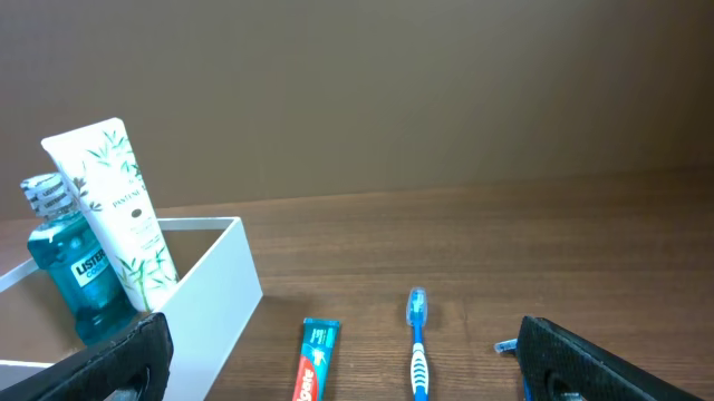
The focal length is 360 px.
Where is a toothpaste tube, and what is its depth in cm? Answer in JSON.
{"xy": [320, 329], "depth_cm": 33.6}
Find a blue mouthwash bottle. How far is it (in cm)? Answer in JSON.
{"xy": [63, 244], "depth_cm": 31.4}
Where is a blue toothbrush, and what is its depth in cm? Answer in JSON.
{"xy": [417, 295], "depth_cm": 34.4}
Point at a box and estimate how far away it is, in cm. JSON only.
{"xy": [212, 304], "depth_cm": 30.9}
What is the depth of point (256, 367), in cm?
32.0
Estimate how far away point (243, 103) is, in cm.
57.4
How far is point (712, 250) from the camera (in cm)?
38.8
